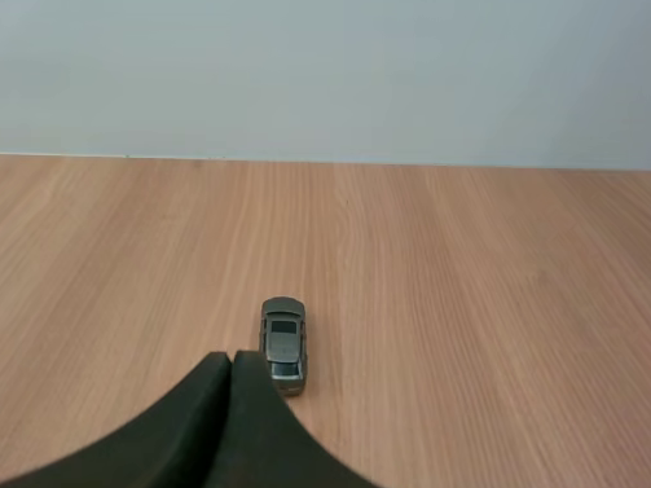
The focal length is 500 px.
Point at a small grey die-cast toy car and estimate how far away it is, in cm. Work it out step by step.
Pixel: (281, 321)
Opposite edges: (260, 347), (305, 345)
Span in pixels = √((305 − 260)² + (347 − 345)²) = 45 px
Actual span ≈ 2.4 cm
Distance = focal length × actual span ÷ span in pixels = 500 × 2.4 ÷ 45 = 26.7 cm
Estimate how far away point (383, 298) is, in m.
0.33
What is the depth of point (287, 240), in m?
0.38
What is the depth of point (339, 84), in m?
0.45
